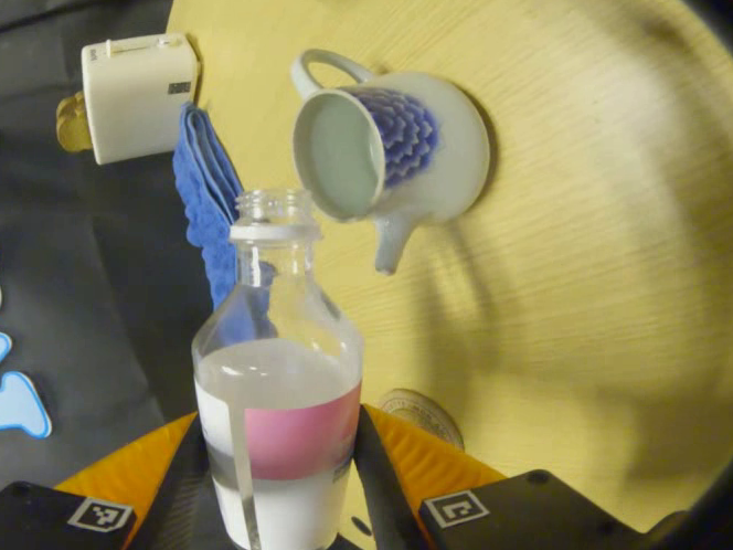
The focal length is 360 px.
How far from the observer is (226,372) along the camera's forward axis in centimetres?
9.2

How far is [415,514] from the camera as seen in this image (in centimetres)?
7.2

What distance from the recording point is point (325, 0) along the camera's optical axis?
0.591 ft

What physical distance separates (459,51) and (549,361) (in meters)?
0.186

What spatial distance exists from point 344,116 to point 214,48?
1.082ft

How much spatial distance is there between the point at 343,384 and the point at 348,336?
18mm

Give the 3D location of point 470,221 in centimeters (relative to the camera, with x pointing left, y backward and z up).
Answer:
(-5.8, -18.5, 3.2)

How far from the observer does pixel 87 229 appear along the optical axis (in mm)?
421

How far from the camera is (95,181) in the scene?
43.9 cm

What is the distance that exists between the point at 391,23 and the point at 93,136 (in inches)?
18.54

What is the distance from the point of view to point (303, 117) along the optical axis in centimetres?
14.7

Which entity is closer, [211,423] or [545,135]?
[211,423]

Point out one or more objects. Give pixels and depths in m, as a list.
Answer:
- pink label (303, 437): 0.096 m
- small round brown coaster (424, 410): 0.259 m

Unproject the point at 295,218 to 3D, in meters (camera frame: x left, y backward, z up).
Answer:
(0.021, -0.102, 0.019)

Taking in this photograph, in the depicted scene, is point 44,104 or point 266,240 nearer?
point 266,240

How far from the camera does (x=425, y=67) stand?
0.163 meters

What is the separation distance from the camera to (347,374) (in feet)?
0.350

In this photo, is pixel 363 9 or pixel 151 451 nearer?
pixel 151 451
